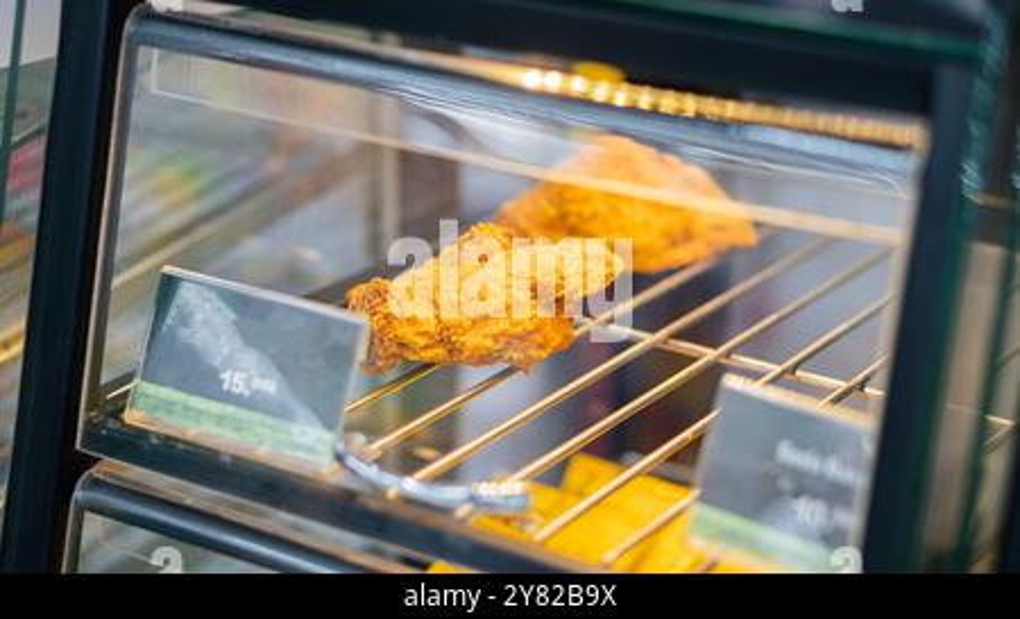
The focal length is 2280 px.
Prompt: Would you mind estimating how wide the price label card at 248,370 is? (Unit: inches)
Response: Around 3.4 inches.

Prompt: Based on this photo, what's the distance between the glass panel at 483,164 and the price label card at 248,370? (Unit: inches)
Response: Around 6.7 inches.

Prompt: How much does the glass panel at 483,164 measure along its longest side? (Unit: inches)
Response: Around 14.3 inches.

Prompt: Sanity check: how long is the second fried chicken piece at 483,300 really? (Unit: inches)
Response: Around 4.6 inches.

